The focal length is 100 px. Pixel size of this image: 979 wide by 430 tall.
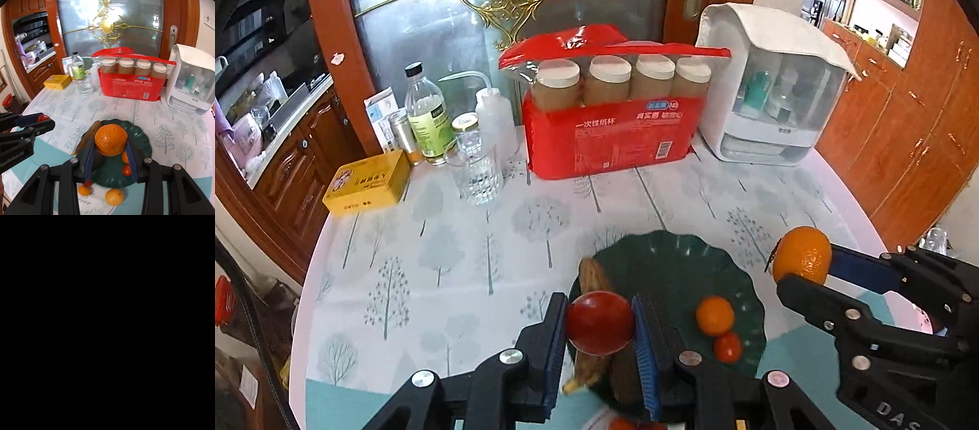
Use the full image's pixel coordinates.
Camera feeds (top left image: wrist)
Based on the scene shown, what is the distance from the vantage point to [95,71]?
0.517m

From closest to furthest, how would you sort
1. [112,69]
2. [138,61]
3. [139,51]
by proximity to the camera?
[138,61] < [112,69] < [139,51]

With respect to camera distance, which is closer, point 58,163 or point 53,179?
point 53,179

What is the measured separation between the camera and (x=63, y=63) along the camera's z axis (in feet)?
2.045

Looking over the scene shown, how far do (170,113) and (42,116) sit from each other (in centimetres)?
48.1

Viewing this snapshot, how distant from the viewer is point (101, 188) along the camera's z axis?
23.8 cm

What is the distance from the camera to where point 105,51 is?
363 millimetres

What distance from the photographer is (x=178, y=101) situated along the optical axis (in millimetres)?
399

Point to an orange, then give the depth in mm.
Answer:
(114,197), 184 mm

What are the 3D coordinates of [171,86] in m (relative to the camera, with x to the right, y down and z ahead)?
(0.276, -0.097, 0.377)

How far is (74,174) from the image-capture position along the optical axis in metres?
0.063

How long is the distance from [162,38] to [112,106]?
17.79 inches

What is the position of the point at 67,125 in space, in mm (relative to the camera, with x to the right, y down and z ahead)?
(-172, 74, 407)

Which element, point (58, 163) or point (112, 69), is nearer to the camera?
point (58, 163)

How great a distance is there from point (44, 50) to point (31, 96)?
793mm

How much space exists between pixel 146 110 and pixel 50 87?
1.989 feet

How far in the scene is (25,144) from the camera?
0.073m

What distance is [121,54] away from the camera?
35.0 cm
